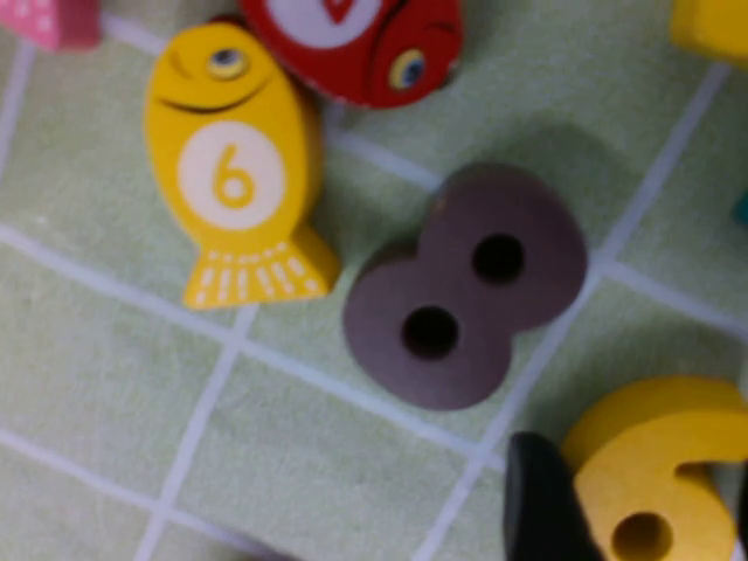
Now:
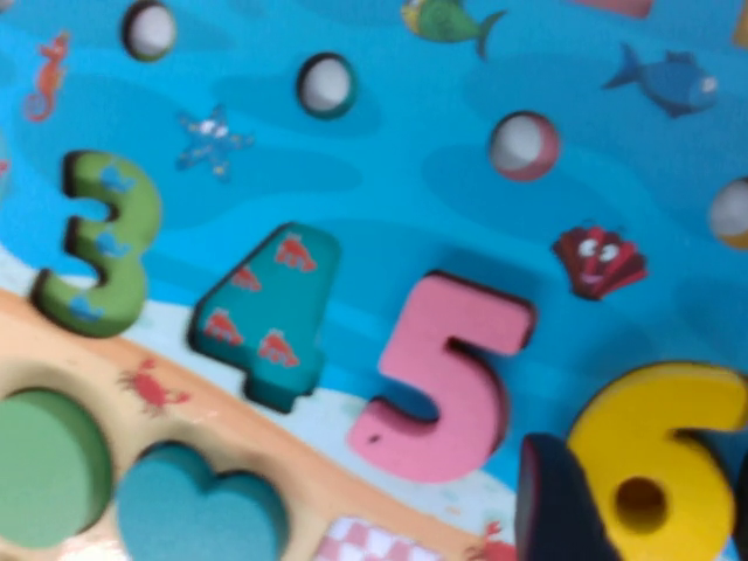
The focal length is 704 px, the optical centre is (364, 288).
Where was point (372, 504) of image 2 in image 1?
out of view
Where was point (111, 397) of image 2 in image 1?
out of view
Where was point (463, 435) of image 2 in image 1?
out of view
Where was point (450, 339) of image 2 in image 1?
out of view
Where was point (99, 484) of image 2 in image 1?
out of view
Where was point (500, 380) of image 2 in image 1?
out of view
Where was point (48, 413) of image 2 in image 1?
out of view
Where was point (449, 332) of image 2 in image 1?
out of view
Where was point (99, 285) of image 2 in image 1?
out of view
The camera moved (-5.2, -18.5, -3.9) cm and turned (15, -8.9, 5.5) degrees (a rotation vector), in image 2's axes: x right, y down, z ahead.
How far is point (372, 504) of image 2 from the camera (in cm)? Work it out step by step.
In image 1: out of view, so can't triangulate
Depth ≈ 14.3 cm
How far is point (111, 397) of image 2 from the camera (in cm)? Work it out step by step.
In image 1: out of view, so can't triangulate
Depth ≈ 15.5 cm
